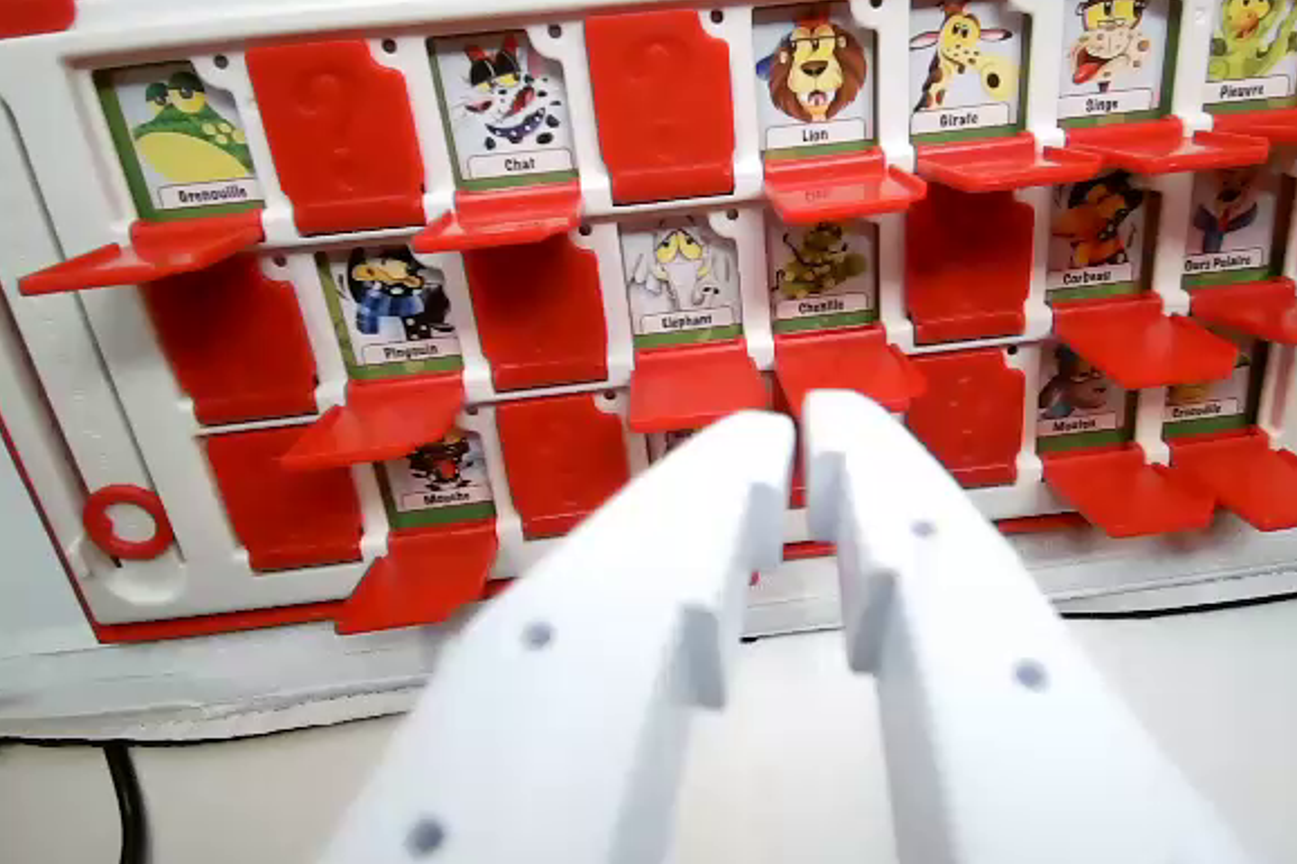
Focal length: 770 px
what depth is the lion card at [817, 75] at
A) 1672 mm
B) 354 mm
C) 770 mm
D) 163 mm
D
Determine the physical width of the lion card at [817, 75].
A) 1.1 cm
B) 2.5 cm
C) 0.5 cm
B
